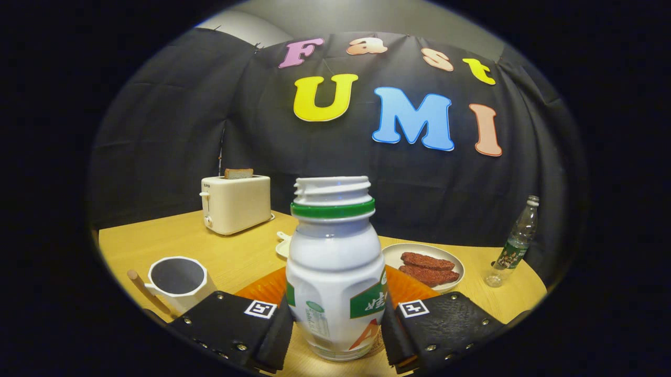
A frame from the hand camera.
> Checking: how far is the small white dish @ column 283, row 246 from my camera right now? (in meters)
0.347 metres
> Can you tell how far the wooden table @ column 236, row 251 is from the camera? (in meters)
0.318 metres
> Which has the lower depth value, pixel column 388, row 224 or the orange coaster @ column 262, row 287?
The orange coaster @ column 262, row 287
> whats closer to the camera the cream toaster @ column 236, row 202 or the white juice bottle @ column 335, row 283
The white juice bottle
> Say the depth of pixel column 338, row 249. (in meters)
0.073 metres
